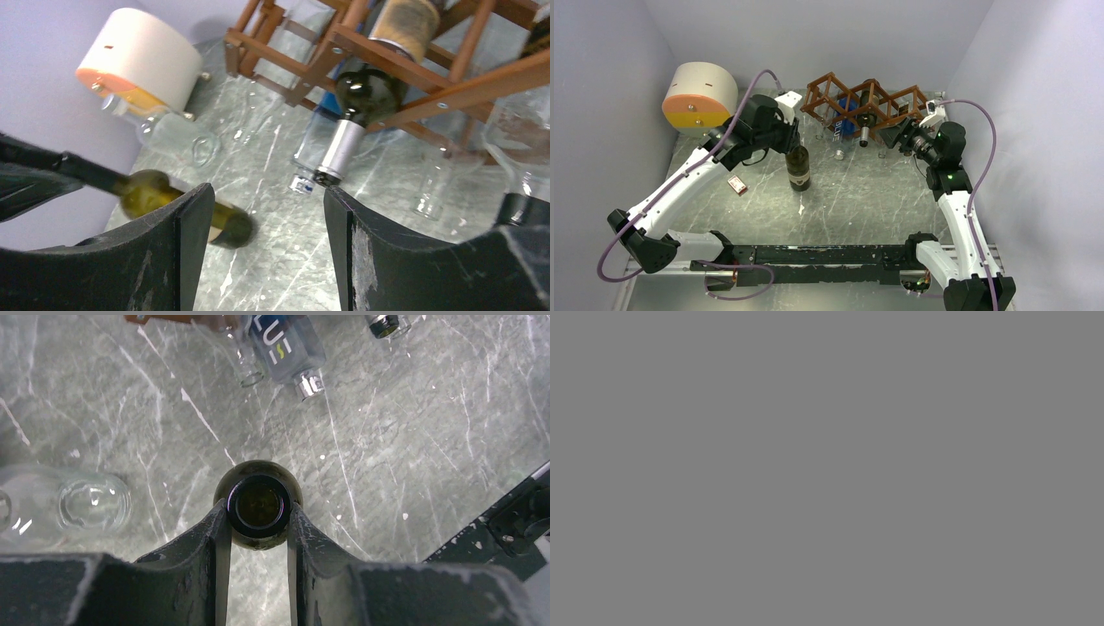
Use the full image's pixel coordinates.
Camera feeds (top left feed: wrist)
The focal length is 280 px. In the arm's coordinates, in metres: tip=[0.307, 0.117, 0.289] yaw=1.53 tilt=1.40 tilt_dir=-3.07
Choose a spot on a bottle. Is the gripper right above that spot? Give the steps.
Bottle: pixel (146, 193)
Where the gripper would land: (395, 257)
Offset right in the picture ~ -0.225 m
Offset up in the picture ~ 0.063 m
Picture right, in the arm's axes = (cos(yaw), sin(yaw)) = (cos(1.53), sin(1.53)) = (0.041, 0.999)
Picture up, in the arm's axes = (-sin(yaw), cos(yaw)) = (-0.999, 0.041)
Move = offset right * picture right + offset up * picture up = -0.225 * (0.041, 0.999) + 0.063 * (-0.999, 0.041) = (-0.072, -0.222) m
Target = tip + move = (0.307, 0.117) + (-0.072, -0.222) = (0.235, -0.105) m
Distance to move = sqrt((-0.072)**2 + (-0.222)**2) = 0.233 m
Lined up (within 0.02 m)? 0.233 >= 0.02, so no
